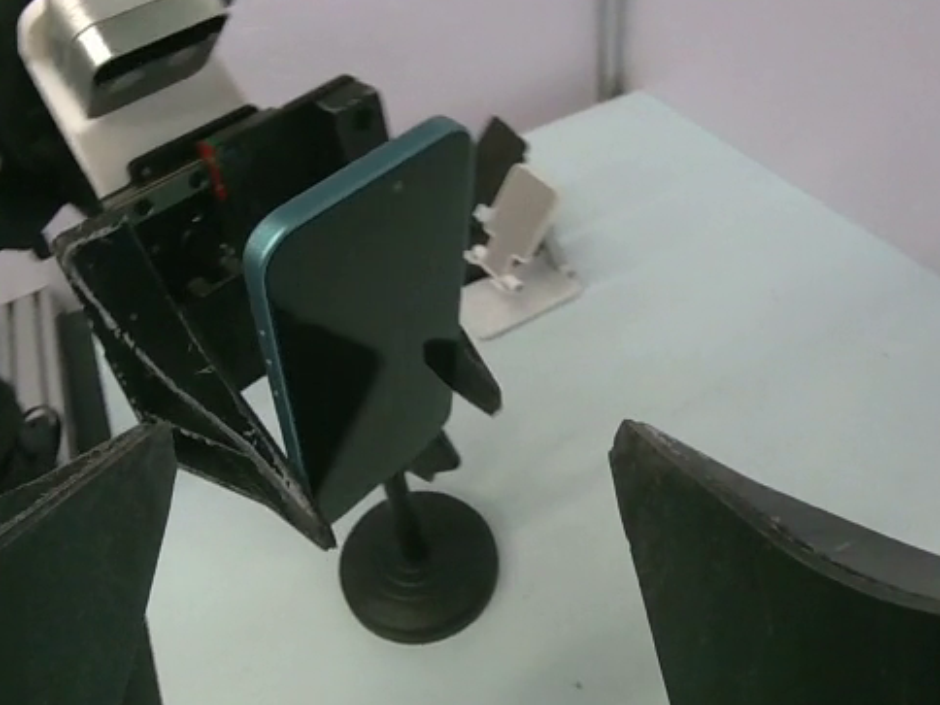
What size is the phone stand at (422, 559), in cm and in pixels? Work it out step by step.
Physical span ≈ 11.0 cm
Endpoints: (383, 638), (454, 497)
Apparent span = √((454 − 383)² + (638 − 497)²) = 158 px
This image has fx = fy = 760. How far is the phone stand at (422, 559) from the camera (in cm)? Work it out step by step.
Depth = focal length × physical span ÷ apparent span = 760 × 11.0 ÷ 158 = 52.9 cm
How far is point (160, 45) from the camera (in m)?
0.20
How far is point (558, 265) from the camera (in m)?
0.71
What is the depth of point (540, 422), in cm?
60.7
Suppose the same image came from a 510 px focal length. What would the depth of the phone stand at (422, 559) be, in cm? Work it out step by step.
Depth = focal length × physical span ÷ apparent span = 510 × 11.0 ÷ 158 = 35.5 cm
